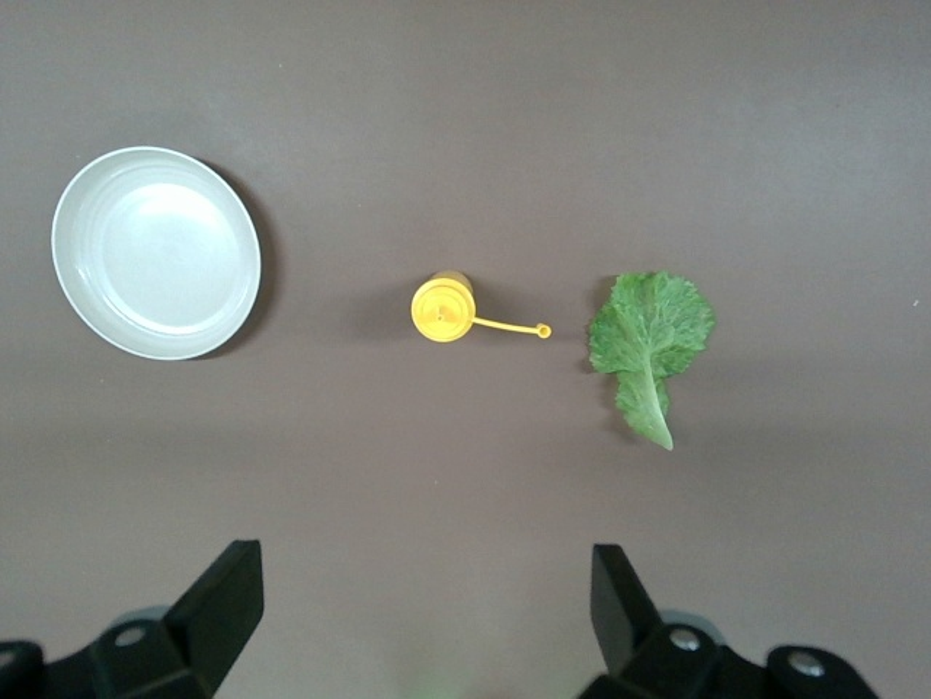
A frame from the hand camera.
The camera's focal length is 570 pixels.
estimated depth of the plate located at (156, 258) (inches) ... 21.5
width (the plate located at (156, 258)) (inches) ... 7.7
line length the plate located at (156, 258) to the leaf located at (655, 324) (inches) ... 19.2
